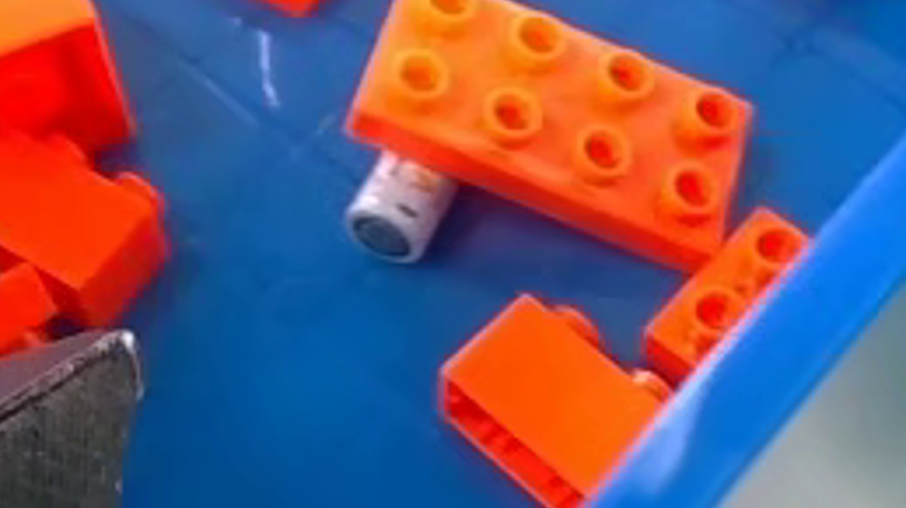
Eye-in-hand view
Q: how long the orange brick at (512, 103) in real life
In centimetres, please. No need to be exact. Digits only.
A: 6
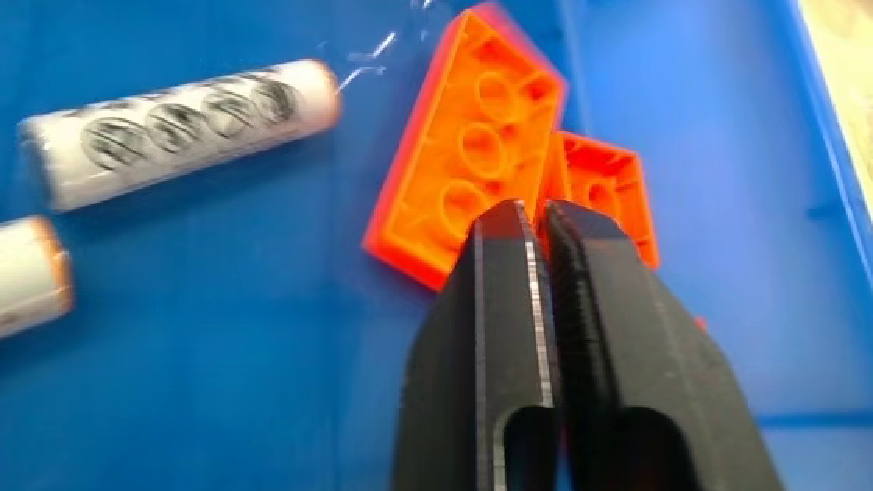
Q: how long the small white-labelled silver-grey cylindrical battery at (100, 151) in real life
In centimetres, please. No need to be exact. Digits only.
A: 6
